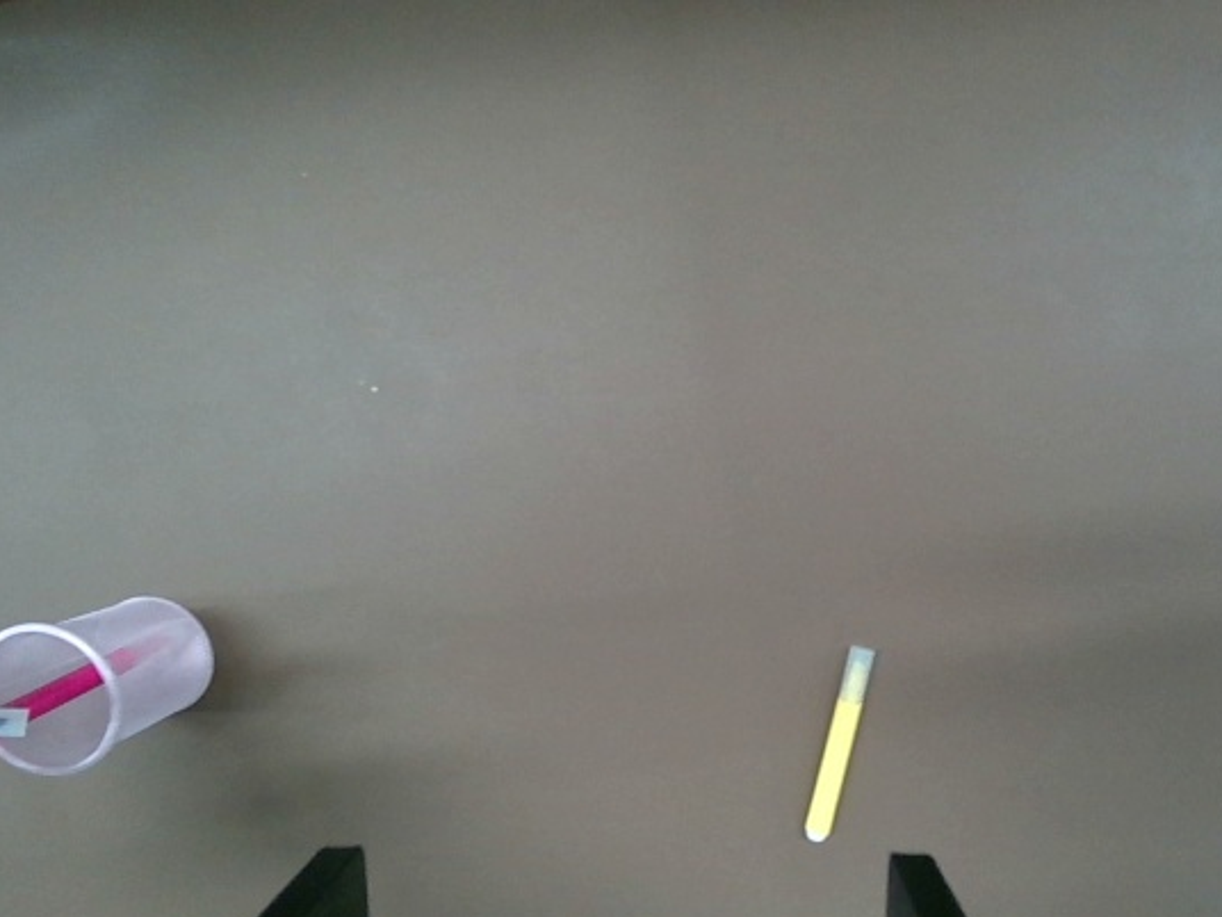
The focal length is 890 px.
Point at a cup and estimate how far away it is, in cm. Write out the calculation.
Pixel: (103, 674)
Opposite edges: (64, 624), (122, 740)
Span in pixels = √((122 - 64)² + (740 - 624)²) = 130 px
True span ≈ 7.3 cm
Depth = focal length × true span / span in pixels = 890 × 7.3 / 130 = 50.0 cm
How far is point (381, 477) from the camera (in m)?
0.567
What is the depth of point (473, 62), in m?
0.524
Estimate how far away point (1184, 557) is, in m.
0.543
